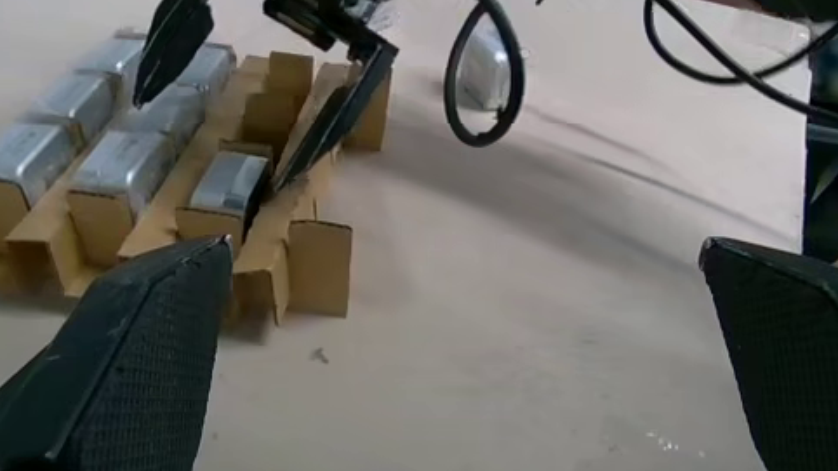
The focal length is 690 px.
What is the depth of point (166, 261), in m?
0.083
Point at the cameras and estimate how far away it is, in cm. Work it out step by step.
Pixel: (113, 146)
Opposite edges: (80, 239), (147, 131)
Apparent span = sqrt((147 - 80)^2 + (239 - 131)^2) = 127 px
Physical span: about 5.3 cm
Distance from the camera = focal length * physical span / apparent span = 690 * 5.3 / 127 = 28.8 cm
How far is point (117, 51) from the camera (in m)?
0.353
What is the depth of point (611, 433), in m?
0.256
